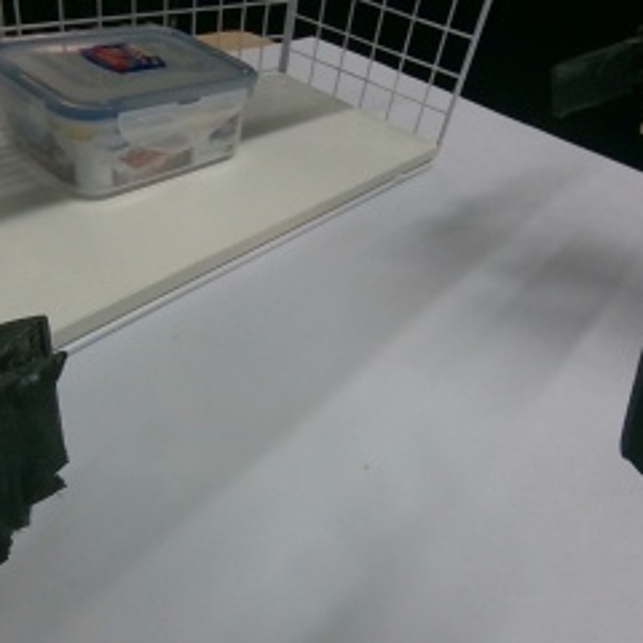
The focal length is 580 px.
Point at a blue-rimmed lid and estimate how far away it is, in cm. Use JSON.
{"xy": [119, 108], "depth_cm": 26.7}
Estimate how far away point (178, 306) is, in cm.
26.5
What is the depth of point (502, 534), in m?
0.20
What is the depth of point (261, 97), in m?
0.44
